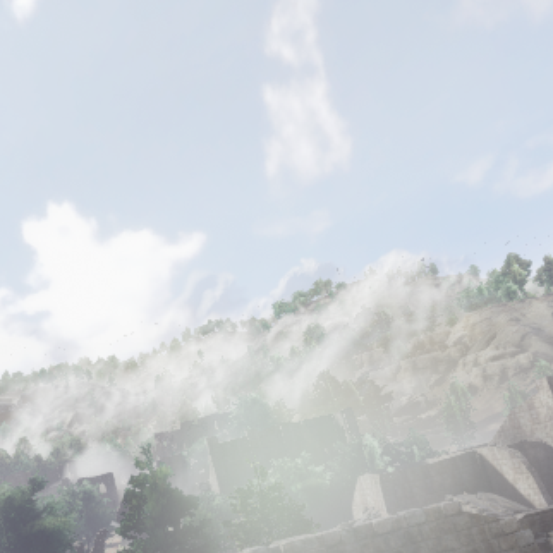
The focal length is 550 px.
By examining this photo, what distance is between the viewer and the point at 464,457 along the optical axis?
47.9 metres

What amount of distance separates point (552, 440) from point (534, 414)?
2.79m

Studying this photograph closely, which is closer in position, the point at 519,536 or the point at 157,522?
the point at 519,536

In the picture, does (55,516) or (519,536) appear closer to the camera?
(519,536)

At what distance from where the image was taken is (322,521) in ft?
207

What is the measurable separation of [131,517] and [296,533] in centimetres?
1138

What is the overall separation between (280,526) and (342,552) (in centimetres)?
647

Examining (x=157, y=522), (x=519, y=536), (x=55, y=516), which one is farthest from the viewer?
(x=55, y=516)

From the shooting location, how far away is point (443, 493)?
45.7 metres

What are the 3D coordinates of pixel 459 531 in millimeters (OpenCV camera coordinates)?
(5687, 8168, 17021)

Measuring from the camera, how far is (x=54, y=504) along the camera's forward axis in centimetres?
4110

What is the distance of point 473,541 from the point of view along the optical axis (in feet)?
55.8

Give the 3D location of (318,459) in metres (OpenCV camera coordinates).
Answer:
(5.00, 23.02, 65.80)

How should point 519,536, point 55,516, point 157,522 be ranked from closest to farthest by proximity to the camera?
point 519,536 → point 157,522 → point 55,516

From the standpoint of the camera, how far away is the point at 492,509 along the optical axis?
39.9 metres

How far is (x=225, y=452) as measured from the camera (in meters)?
63.6

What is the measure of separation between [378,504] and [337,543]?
101ft

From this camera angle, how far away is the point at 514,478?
45.0m

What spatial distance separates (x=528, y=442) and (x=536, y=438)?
528cm

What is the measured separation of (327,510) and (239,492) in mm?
44569

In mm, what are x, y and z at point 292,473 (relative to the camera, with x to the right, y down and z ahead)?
(1630, 21272, 56158)

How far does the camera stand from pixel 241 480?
6278 centimetres
